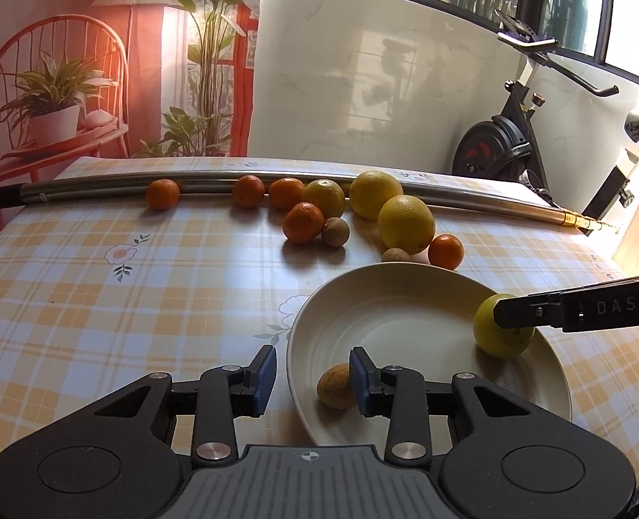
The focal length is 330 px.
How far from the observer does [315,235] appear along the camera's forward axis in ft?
0.993

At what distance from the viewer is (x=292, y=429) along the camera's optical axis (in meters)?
0.166

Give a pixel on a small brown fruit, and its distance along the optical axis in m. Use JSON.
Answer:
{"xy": [336, 392], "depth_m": 0.164}

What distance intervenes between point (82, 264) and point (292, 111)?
4.204 ft

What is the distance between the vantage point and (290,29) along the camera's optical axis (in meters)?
1.125

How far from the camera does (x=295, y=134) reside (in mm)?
1413

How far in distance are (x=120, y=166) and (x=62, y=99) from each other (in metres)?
0.429

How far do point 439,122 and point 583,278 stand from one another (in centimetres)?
135.2

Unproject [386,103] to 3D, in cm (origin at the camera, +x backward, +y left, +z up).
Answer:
(-139.7, -31.1, 72.5)

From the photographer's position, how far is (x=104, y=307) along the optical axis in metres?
0.210

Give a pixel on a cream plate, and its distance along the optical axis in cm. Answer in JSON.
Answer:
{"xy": [552, 370], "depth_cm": 18.9}

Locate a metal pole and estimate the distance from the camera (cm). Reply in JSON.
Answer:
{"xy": [96, 188], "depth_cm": 33.0}

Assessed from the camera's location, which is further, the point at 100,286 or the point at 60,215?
the point at 60,215

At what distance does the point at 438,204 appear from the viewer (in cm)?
42.4

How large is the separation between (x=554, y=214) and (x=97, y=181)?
69.2 cm

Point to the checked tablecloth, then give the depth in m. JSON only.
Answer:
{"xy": [96, 295], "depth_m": 0.219}

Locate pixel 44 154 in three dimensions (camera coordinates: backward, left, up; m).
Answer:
(-0.582, 0.680, 0.273)

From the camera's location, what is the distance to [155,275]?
0.249m

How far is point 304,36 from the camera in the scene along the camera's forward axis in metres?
1.152

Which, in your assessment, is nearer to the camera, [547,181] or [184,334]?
[184,334]

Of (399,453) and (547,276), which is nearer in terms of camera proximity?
(399,453)
